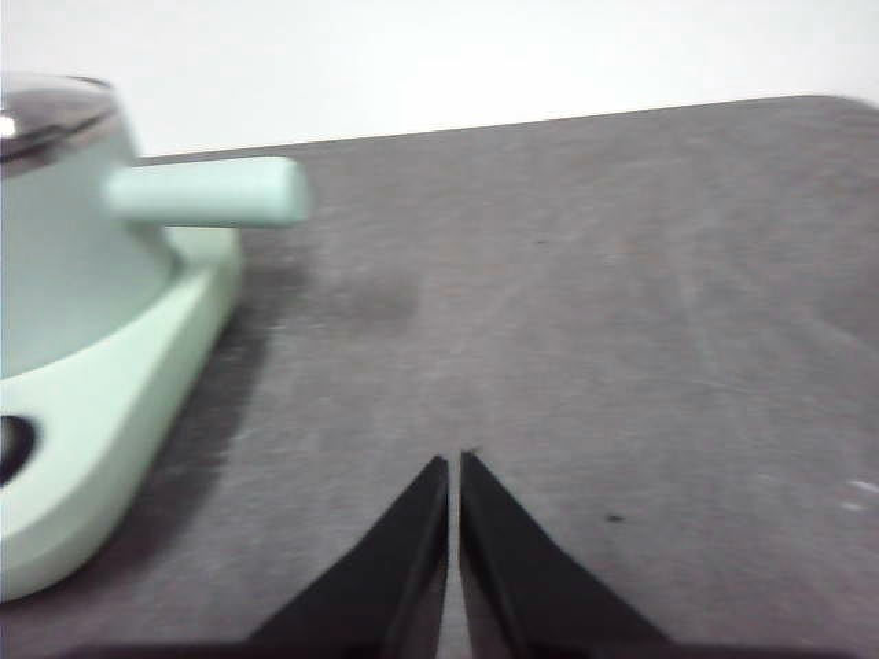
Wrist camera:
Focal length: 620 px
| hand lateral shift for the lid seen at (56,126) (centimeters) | left by 16 |
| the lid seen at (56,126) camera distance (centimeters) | 26 |
